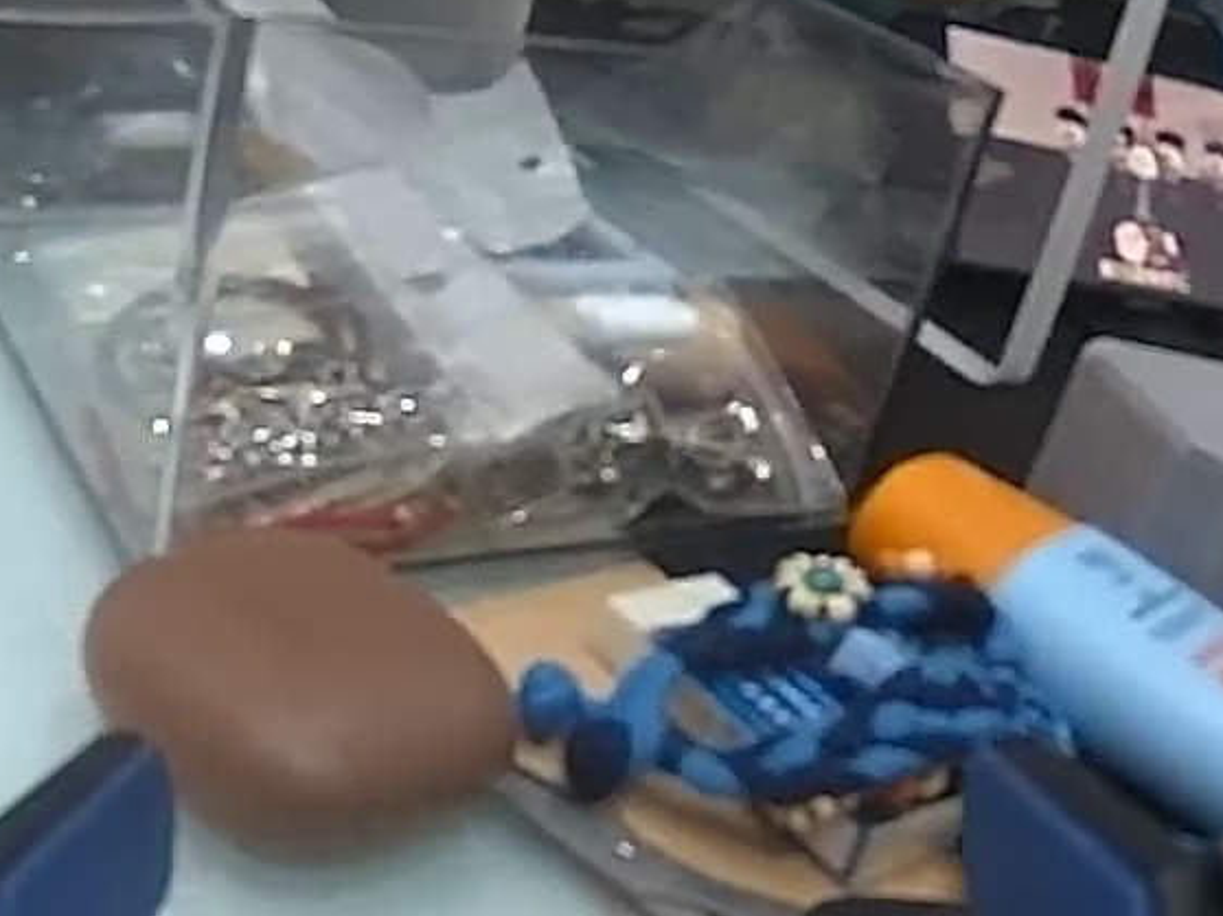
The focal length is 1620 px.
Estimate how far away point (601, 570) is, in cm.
27.7
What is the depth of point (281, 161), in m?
0.315
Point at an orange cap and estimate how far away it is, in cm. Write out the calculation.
Location: (934, 507)
Edges: (857, 503), (1056, 532)
Size in the image = sqrt((1056 - 857)^2 + (532 - 503)^2) = 201 px
Actual size: about 3.4 cm
Depth = focal length * actual size / size in the image = 1620 * 3.4 / 201 = 27.4 cm
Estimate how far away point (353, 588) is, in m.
0.208
